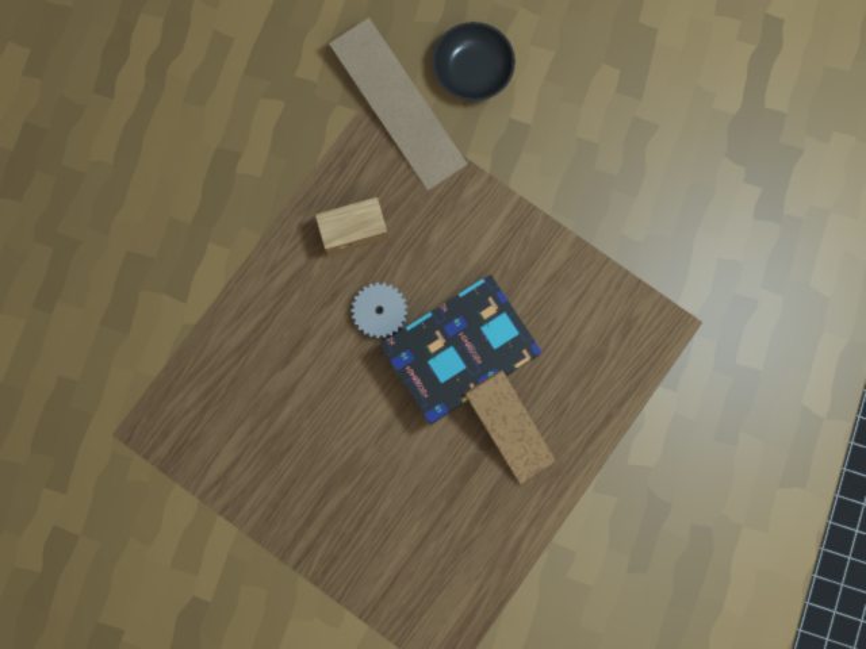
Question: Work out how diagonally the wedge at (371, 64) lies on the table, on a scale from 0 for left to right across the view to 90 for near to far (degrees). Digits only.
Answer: 56

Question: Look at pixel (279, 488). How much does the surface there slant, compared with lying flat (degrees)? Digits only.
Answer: 0

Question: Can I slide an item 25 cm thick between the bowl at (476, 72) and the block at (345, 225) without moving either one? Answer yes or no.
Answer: no

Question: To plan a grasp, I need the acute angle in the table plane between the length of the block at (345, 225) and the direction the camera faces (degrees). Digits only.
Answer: 74

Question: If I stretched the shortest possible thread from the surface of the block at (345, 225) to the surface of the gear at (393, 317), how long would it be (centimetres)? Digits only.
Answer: 4

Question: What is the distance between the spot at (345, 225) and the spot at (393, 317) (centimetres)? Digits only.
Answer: 10

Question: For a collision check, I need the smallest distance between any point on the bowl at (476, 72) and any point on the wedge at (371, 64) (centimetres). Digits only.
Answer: 2

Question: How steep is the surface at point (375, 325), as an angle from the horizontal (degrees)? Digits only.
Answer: 1

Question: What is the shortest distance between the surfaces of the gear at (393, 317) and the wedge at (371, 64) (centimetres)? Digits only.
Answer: 11

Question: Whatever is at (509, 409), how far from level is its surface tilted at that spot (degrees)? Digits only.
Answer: 24

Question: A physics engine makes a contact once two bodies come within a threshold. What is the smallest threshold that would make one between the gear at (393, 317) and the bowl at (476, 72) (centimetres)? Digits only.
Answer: 20

